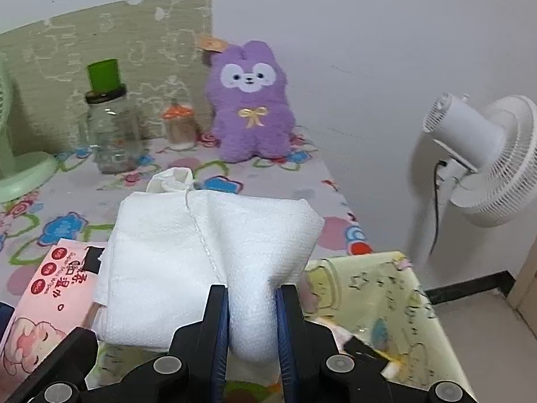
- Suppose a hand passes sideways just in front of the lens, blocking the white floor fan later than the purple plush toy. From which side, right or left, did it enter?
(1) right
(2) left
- 2
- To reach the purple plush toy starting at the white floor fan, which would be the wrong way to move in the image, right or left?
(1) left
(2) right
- 2
